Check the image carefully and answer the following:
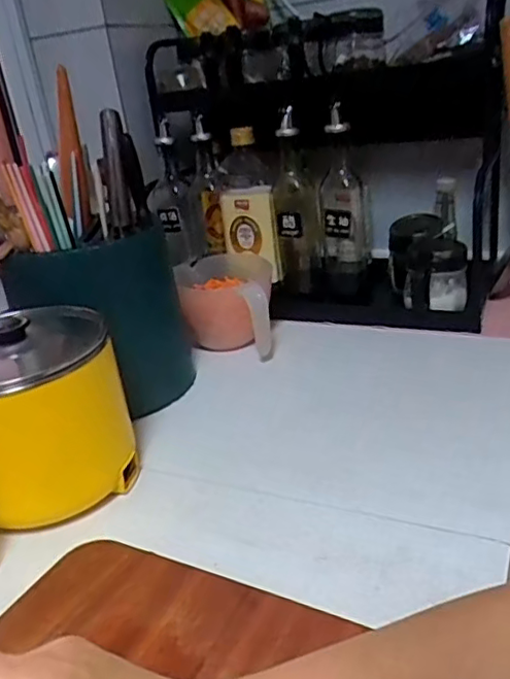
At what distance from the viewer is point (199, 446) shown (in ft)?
2.093

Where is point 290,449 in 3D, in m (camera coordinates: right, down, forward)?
(0.035, 0.111, 0.609)

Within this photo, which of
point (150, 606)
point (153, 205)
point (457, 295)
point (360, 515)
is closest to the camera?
point (150, 606)

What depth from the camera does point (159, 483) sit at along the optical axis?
0.580 m

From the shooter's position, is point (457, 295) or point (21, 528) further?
point (457, 295)

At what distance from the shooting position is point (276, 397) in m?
0.708

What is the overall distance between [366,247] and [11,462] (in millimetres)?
680

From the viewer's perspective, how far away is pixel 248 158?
0.958m

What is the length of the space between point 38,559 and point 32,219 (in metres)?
0.328

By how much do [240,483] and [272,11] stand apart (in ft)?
2.631

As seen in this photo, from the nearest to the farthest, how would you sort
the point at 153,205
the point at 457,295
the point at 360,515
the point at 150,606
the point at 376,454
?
the point at 150,606, the point at 360,515, the point at 376,454, the point at 457,295, the point at 153,205

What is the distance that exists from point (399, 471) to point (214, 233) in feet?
2.078

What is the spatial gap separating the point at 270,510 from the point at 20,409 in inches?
8.82

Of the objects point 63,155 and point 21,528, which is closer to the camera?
point 21,528

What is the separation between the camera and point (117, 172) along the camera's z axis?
0.686m

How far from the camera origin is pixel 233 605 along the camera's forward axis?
39.7 centimetres

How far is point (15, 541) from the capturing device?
0.529 m

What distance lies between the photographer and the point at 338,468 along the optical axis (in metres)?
0.568

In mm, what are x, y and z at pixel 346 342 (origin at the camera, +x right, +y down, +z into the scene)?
(125, 4, 827)

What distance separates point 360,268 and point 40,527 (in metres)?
0.553

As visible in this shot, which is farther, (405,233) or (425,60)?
(405,233)

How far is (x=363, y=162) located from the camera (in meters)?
0.978

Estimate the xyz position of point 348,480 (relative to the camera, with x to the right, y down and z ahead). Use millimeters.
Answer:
(85, 128, 549)
